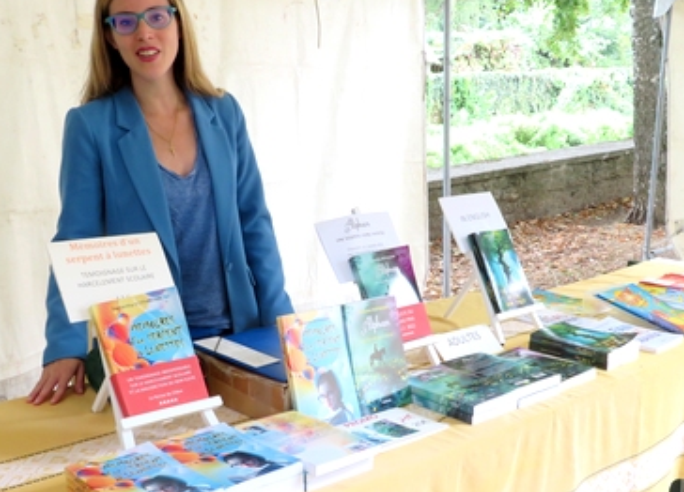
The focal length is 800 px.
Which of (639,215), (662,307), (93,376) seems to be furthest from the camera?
(639,215)

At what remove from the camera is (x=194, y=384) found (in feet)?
4.92

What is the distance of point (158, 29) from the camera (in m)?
1.80

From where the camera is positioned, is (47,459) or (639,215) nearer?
(47,459)

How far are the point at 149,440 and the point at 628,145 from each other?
893 centimetres

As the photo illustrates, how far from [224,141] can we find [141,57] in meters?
0.29

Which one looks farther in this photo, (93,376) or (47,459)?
(93,376)

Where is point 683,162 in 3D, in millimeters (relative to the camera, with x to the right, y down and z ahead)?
(2651, -646, 6321)

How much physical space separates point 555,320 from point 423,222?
2518 mm

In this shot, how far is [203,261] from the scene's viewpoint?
1.98 meters

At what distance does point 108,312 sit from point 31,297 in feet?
6.70

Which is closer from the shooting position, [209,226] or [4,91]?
[209,226]

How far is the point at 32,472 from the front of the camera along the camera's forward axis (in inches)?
56.1

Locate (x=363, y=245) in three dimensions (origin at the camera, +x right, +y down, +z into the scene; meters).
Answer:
(0.05, 0.00, 1.91)

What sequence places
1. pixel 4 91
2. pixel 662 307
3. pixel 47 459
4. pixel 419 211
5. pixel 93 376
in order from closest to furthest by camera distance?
pixel 47 459
pixel 93 376
pixel 662 307
pixel 4 91
pixel 419 211

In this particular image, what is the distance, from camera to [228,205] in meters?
1.99

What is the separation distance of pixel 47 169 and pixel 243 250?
5.33 ft

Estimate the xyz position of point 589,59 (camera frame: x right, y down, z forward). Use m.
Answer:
(5.53, -4.17, 18.27)

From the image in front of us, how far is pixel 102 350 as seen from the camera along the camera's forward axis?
141 centimetres

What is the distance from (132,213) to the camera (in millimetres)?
1871

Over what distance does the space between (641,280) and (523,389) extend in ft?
4.11

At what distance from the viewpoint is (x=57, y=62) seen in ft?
10.8

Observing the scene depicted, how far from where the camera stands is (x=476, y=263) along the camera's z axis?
7.11 ft
